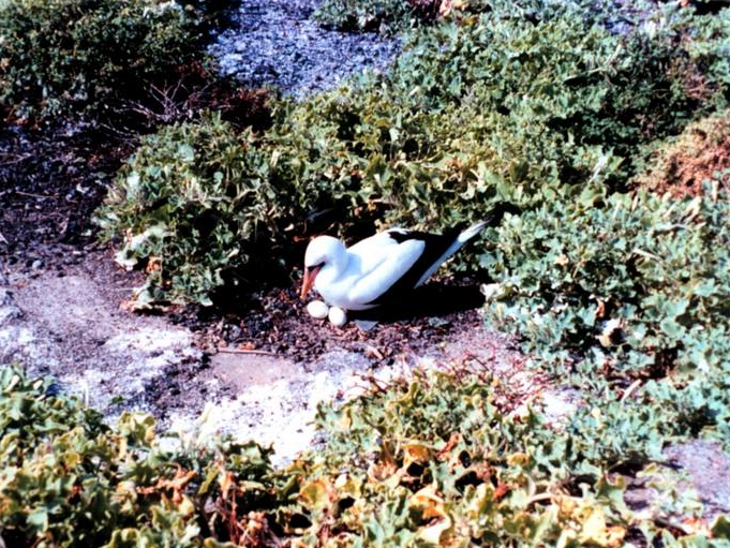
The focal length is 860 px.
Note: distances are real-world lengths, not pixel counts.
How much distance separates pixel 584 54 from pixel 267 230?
257 centimetres

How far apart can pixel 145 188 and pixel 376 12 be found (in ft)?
10.7

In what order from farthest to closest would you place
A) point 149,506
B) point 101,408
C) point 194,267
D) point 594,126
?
point 594,126 > point 194,267 > point 101,408 > point 149,506

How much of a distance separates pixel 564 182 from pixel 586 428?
7.03ft

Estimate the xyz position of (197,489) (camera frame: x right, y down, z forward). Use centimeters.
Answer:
(-54, 70, 279)

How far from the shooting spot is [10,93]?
564cm

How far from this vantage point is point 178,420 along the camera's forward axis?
3.63 meters

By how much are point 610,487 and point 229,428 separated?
1643 millimetres

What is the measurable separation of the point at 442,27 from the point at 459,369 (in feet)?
10.8

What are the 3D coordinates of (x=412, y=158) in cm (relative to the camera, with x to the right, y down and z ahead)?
(27, -67, 500)

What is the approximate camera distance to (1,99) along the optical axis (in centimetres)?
564

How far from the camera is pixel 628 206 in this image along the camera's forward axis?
13.4 ft

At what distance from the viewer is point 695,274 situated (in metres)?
3.58

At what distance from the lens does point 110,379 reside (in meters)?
3.83

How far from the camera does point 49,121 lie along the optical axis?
18.5ft

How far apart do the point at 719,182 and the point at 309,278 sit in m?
2.30

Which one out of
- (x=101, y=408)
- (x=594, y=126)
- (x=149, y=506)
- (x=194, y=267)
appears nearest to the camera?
(x=149, y=506)

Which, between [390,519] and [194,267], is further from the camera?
[194,267]

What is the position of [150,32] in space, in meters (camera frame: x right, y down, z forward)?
(-1.50, -1.69, 6.03)

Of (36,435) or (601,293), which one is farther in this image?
(601,293)

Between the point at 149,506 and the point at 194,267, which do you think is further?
the point at 194,267

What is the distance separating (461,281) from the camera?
4.62 metres

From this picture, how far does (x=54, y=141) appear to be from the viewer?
5.50 meters
